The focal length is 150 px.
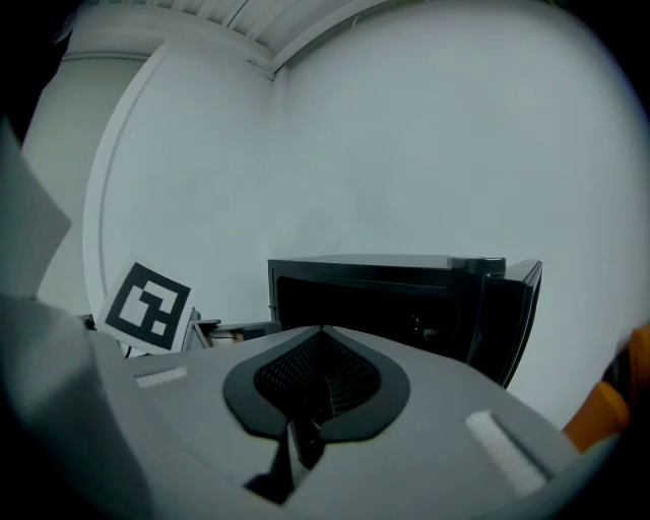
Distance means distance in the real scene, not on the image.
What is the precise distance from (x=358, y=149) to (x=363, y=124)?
130 mm

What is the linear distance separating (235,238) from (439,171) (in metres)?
1.002

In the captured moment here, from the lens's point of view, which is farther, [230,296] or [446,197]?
[230,296]

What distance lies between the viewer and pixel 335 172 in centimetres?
65.2

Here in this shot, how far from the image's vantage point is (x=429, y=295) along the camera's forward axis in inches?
6.15

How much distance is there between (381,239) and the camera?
558 mm

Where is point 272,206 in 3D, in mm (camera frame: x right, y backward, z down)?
(-339, -923, -320)

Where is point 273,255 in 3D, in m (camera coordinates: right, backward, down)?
(-0.333, -0.949, -0.009)

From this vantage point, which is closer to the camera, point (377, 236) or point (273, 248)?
point (377, 236)

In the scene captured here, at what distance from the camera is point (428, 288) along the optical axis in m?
0.157

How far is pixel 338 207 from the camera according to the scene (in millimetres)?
660

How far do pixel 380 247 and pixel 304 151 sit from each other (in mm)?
670

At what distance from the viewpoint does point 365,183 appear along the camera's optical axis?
0.576m

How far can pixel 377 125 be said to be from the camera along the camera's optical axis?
0.507 meters

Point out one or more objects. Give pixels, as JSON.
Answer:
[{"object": "fridge", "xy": [386, 295]}, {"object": "door", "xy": [508, 315]}]

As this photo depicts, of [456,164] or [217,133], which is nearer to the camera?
[456,164]

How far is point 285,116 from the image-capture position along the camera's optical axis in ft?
2.713

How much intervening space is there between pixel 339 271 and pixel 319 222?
0.539 m
